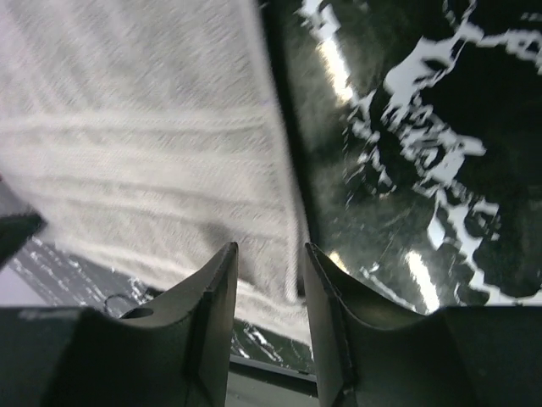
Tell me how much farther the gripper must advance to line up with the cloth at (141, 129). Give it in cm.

7.4 cm.

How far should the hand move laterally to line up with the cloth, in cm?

Left by 7.4 cm.

